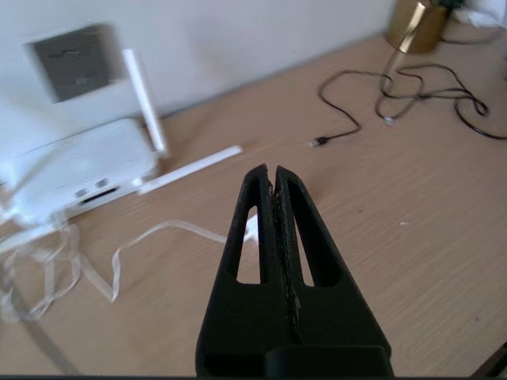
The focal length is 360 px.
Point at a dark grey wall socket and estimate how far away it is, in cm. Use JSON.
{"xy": [69, 53], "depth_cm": 45.6}
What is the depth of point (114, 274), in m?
0.456
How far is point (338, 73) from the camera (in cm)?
69.9
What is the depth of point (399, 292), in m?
0.446
